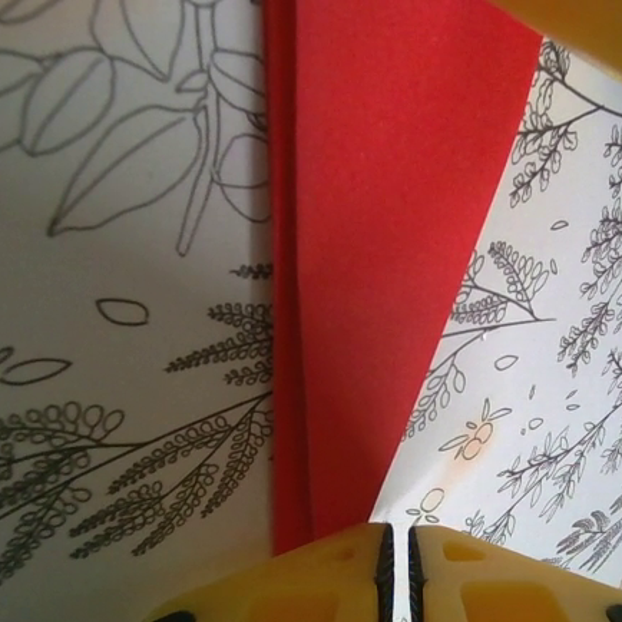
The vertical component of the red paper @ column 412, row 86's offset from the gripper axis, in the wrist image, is 0.070 meters up.
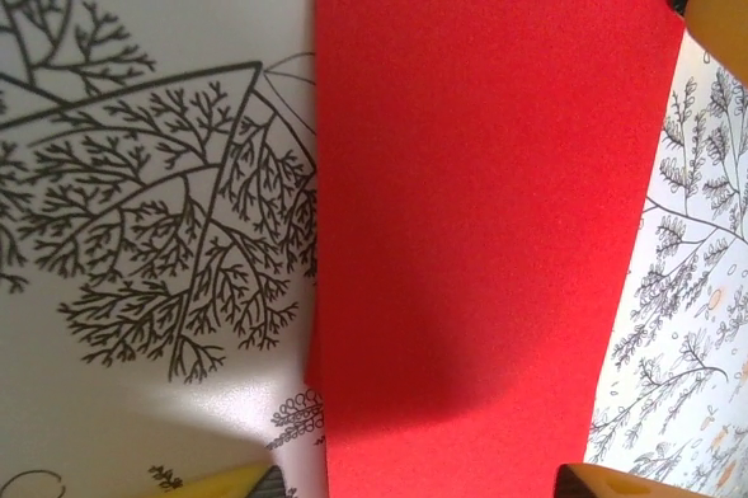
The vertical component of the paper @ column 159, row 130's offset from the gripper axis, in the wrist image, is 0.065 meters up.
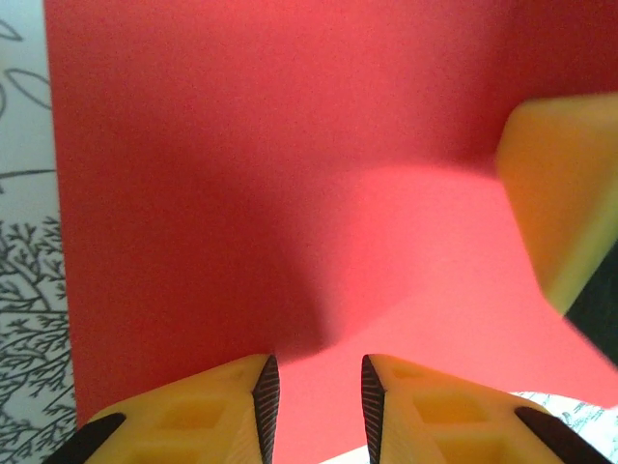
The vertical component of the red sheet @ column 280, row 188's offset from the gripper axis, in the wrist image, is 0.045 meters up.
